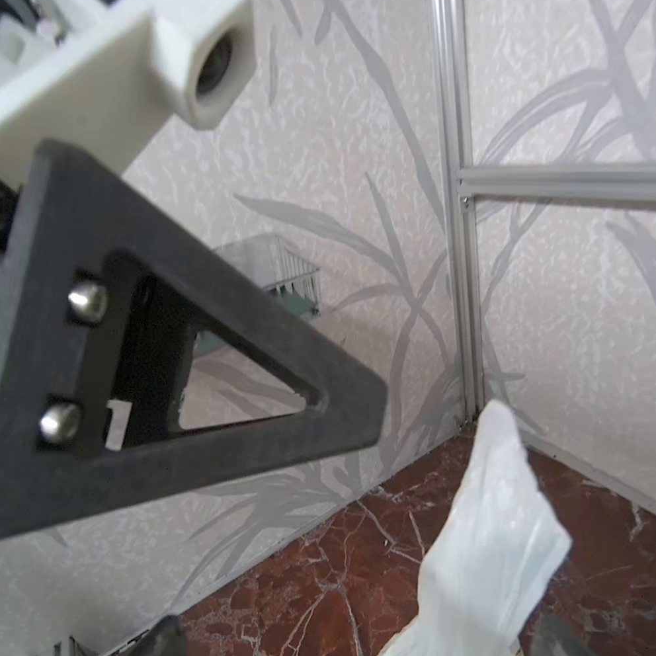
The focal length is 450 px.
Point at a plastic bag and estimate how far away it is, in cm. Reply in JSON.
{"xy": [503, 543], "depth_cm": 14.6}
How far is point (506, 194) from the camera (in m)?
0.595
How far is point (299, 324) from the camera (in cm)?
9.6
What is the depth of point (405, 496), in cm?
69.2
